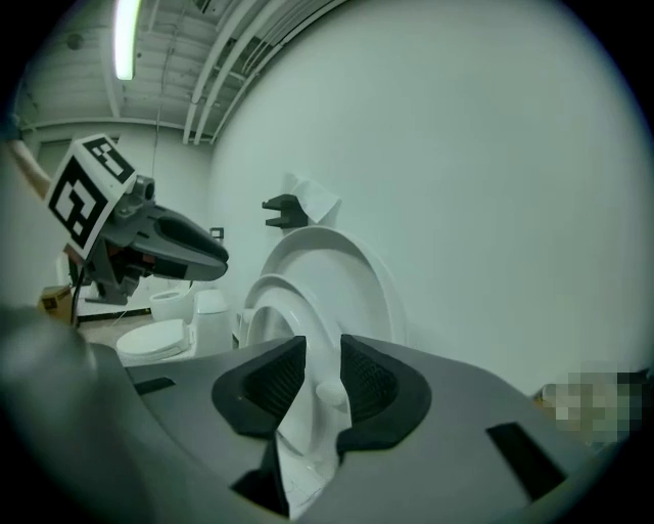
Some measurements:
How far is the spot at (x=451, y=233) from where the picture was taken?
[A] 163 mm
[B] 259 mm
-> [B] 259 mm
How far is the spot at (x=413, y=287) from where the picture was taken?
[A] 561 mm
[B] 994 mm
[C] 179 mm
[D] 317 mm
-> [D] 317 mm
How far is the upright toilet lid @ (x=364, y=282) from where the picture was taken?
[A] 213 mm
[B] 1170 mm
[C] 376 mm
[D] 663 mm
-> [A] 213 mm
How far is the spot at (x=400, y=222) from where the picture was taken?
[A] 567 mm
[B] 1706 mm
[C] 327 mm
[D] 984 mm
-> [C] 327 mm
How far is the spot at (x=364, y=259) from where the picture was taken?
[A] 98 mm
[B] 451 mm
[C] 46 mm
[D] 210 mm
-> [D] 210 mm
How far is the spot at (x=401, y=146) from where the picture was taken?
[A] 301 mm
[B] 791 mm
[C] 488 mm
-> [A] 301 mm
